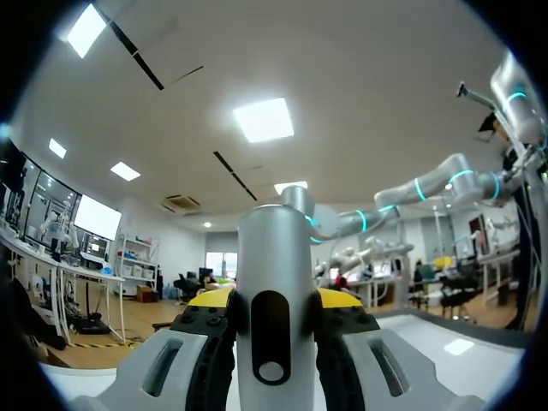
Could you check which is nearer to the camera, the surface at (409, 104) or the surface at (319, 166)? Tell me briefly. That's the surface at (409, 104).
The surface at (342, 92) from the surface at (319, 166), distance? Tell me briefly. Somewhere around 1.41 m.
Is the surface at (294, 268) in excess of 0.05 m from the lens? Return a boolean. True
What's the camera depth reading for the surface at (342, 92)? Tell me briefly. About 1.56 m from the camera.
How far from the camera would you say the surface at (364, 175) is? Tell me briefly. Close to 3.02 m.
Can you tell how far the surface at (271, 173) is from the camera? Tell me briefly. I'd estimate 3.07 m.
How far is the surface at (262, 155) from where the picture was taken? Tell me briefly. Close to 2.63 m.
